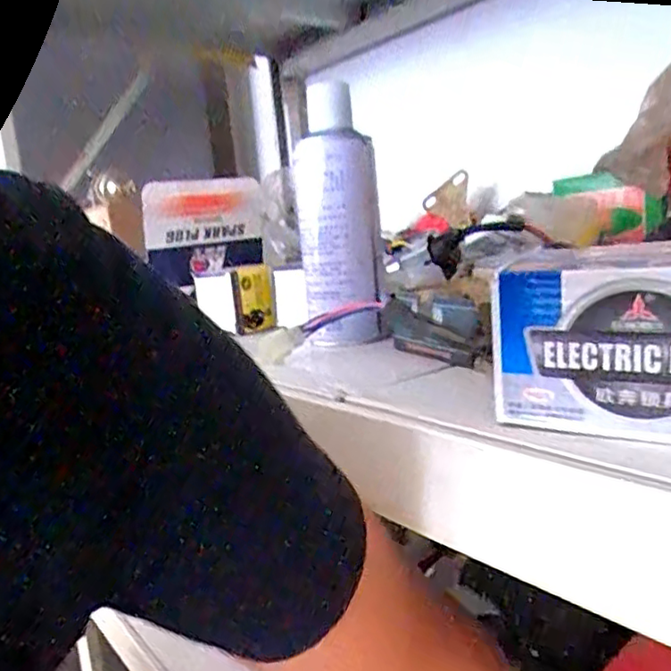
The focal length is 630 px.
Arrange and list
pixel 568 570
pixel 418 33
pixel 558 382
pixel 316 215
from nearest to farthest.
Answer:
pixel 568 570 → pixel 558 382 → pixel 316 215 → pixel 418 33

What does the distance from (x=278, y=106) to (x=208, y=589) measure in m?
1.026

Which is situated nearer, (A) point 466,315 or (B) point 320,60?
(A) point 466,315

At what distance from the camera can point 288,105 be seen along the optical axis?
1.167m

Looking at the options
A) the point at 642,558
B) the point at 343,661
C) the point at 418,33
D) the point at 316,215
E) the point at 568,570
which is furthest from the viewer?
the point at 418,33

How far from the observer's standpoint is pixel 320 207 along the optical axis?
47.4 centimetres

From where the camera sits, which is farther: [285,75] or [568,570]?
[285,75]

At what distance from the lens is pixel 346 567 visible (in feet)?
0.908

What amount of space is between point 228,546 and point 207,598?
38 millimetres

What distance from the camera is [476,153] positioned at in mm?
890

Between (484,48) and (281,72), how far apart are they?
2.072ft

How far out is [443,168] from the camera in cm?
102.4

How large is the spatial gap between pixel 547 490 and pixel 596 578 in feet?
0.106

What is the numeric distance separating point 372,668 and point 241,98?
4.206 ft

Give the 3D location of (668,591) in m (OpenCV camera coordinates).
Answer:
(0.104, 0.080, 0.195)

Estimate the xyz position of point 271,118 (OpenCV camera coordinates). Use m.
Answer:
(-0.124, -0.423, 1.217)

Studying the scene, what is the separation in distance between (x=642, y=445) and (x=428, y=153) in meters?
0.844

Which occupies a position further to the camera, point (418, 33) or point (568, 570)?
point (418, 33)

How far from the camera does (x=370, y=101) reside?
3.468 ft

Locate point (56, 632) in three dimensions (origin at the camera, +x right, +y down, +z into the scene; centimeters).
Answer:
(-18.0, 19.1, 40.3)

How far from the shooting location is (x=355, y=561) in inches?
10.76

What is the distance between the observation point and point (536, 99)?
57.8 cm

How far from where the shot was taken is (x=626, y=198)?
2.002 feet
